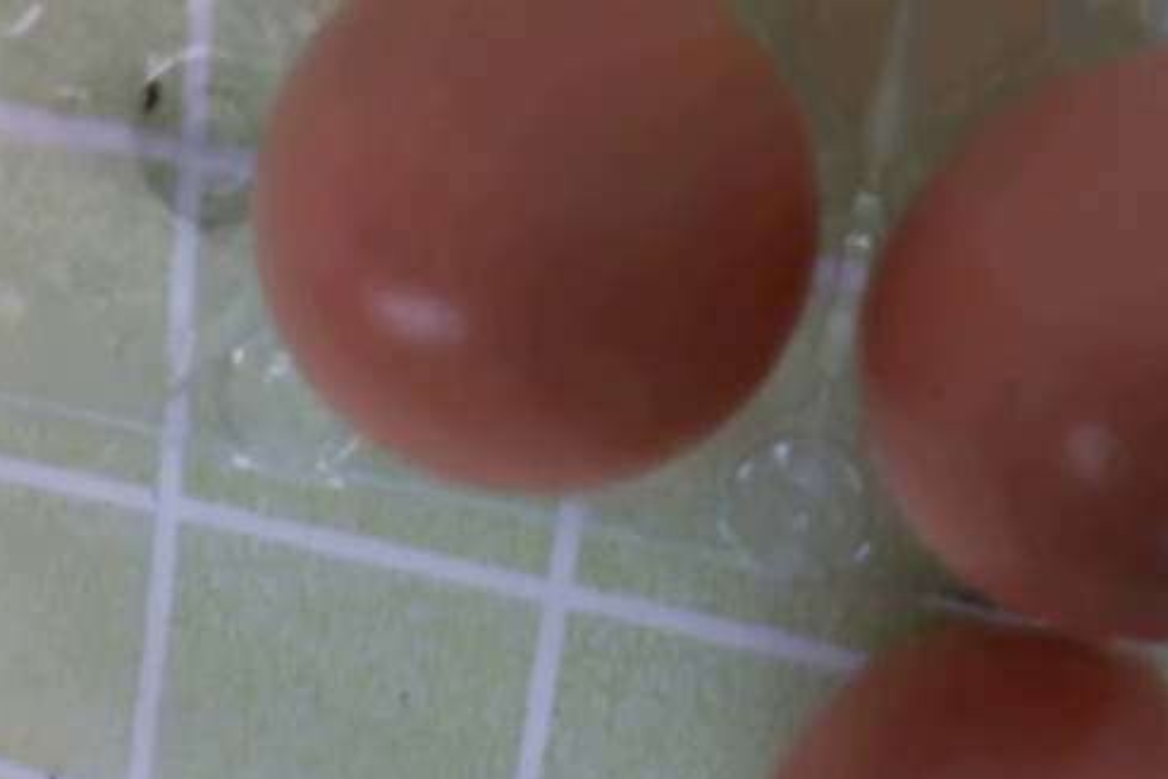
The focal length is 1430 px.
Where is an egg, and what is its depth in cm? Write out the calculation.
Pixel: (1097, 333)
Edges: (1095, 68), (1095, 634)
Size in pixels = 634 - 68 = 566 px
Actual size ≈ 4.3 cm
Depth = focal length · actual size / size in pixels = 1430 · 4.3 / 566 = 10.9 cm
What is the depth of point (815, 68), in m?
0.137
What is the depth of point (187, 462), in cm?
16.5
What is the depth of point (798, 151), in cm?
10.9
